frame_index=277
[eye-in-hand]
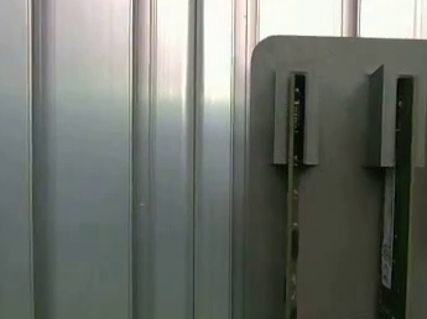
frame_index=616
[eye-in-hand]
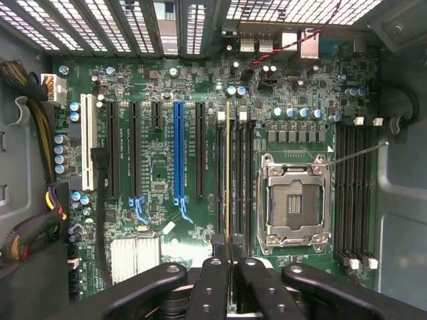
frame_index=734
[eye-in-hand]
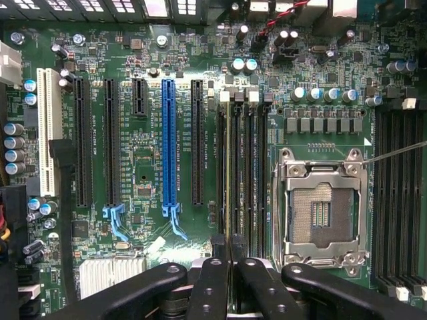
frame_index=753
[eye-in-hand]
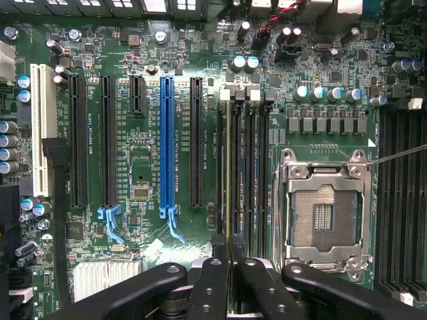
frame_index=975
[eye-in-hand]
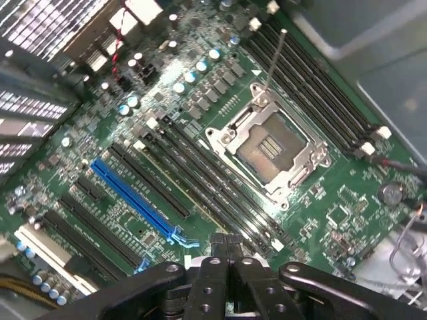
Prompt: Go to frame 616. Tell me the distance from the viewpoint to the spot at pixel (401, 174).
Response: around 25.3 cm

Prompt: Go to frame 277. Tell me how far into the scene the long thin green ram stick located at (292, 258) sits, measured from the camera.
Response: around 16.8 cm

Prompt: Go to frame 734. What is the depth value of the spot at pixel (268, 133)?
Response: around 19.9 cm

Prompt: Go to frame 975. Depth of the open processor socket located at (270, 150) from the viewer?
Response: around 23.6 cm

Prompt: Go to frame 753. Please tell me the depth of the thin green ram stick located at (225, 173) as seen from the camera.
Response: around 19.1 cm

